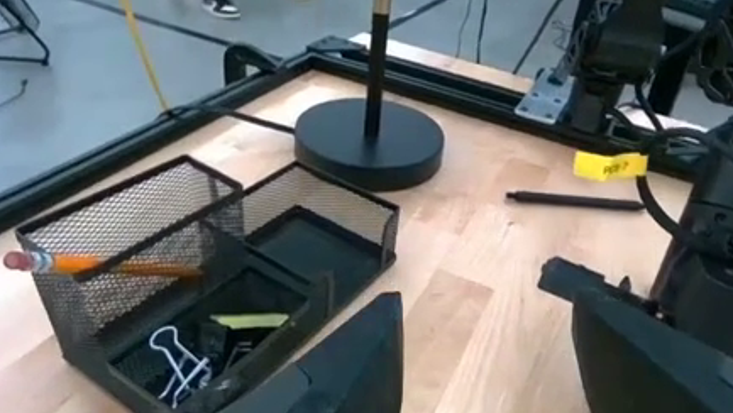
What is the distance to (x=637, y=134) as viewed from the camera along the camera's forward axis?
0.62 meters

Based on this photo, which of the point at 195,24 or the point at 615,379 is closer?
the point at 615,379

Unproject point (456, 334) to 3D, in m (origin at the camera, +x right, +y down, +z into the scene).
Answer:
(0.064, 0.090, 0.381)

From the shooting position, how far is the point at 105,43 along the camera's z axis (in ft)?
10.14

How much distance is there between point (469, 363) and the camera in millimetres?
360

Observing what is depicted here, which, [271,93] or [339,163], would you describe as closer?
[339,163]

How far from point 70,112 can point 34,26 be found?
2.340ft

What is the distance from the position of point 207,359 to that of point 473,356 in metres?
0.17

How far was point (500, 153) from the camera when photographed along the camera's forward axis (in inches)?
23.47

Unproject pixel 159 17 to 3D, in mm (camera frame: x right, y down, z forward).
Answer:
(-1231, -1139, 3484)

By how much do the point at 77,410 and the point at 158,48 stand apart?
10.209ft

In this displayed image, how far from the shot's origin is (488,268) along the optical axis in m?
0.44

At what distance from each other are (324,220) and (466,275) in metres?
0.13

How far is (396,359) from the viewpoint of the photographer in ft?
0.30

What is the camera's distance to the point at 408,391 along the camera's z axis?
1.116 feet

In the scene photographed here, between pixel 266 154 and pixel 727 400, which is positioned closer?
pixel 727 400

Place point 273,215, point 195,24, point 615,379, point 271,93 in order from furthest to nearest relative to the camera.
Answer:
point 195,24 > point 271,93 > point 273,215 > point 615,379

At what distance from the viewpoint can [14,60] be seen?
2833mm

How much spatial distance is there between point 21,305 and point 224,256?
0.14 meters

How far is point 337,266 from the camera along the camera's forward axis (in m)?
0.43

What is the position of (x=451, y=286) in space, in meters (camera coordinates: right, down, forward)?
(0.066, 0.062, 0.420)

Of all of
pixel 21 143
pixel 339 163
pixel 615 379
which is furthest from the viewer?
pixel 21 143

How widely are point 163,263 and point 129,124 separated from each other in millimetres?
2259
